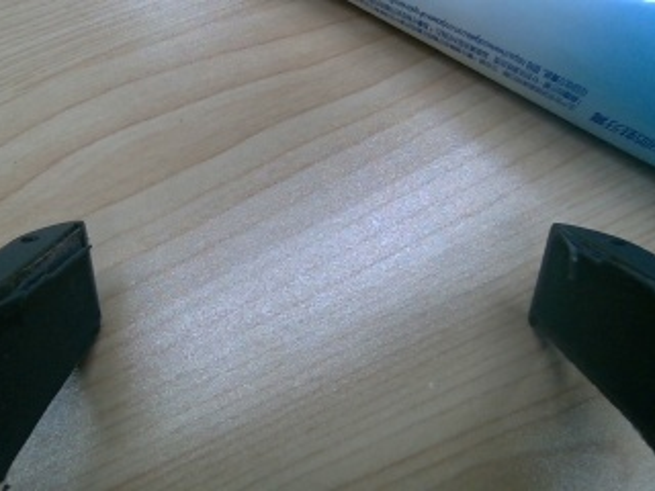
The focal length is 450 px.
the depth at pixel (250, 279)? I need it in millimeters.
102mm
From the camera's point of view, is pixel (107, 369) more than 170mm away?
No
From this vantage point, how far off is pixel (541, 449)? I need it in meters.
0.096m
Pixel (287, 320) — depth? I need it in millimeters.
100mm
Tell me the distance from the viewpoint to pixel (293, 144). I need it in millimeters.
116mm
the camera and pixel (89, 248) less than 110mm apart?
Yes
